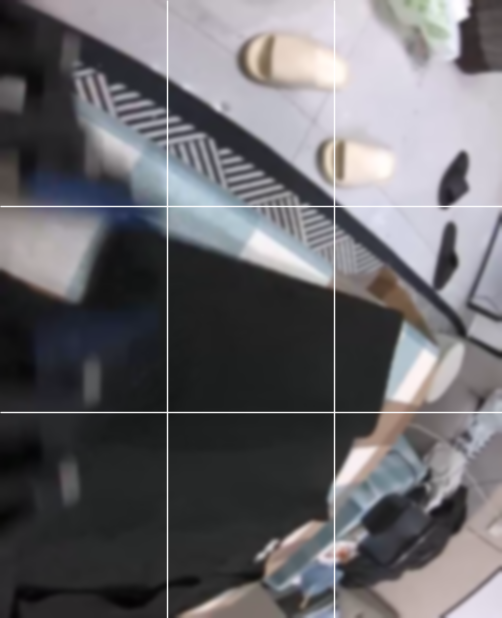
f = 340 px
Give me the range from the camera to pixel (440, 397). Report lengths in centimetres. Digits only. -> 168
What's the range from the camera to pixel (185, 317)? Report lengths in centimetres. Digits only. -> 16
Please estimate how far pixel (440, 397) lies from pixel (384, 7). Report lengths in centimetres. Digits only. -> 189
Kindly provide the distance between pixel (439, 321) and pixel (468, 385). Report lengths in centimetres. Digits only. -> 42
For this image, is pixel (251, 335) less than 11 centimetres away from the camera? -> No
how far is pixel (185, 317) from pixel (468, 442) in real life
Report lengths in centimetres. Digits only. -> 201
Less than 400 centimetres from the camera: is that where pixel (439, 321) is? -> Yes
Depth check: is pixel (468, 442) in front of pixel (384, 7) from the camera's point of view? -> No
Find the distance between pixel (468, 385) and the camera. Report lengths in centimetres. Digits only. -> 159
